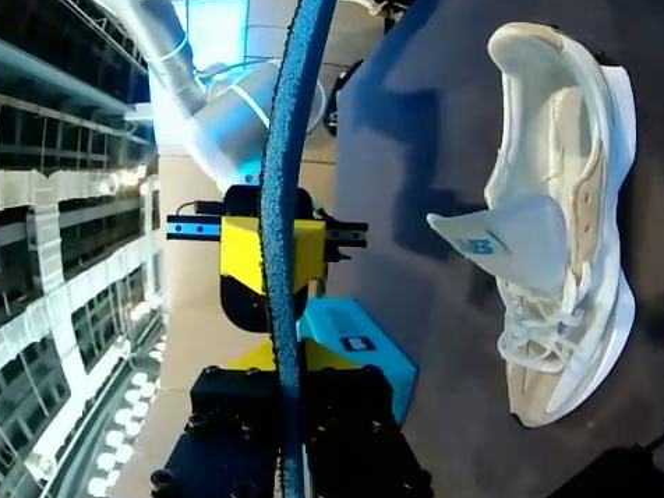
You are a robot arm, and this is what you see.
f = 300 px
**Estimate the true distance between point (452, 212) and point (119, 321). Use meters. Leave out the unit.**
7.09

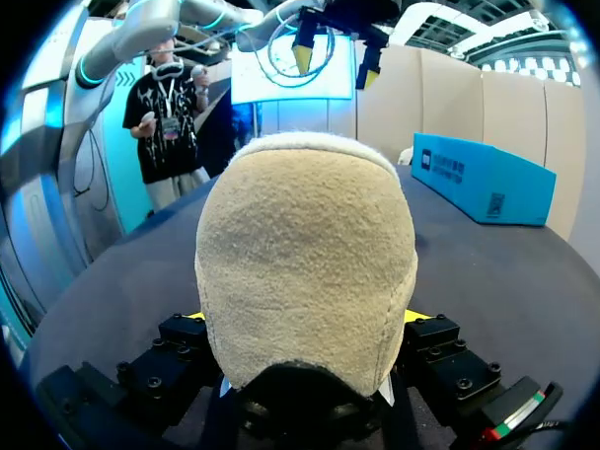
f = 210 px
**Estimate the true distance between point (379, 146) and point (477, 170). Use meters. Leave out the unit.**
1.69

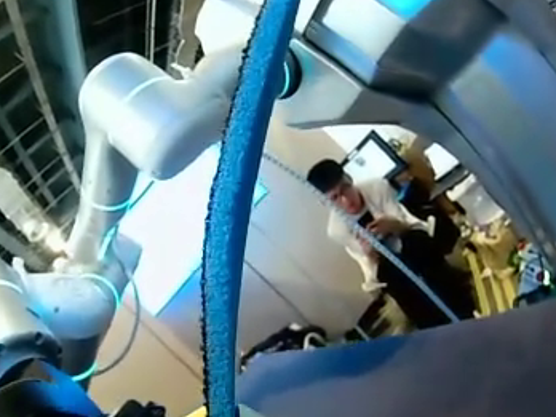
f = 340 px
**Estimate the true distance between point (182, 317) and point (448, 243). Use meters. Leave out the unit.**
1.91

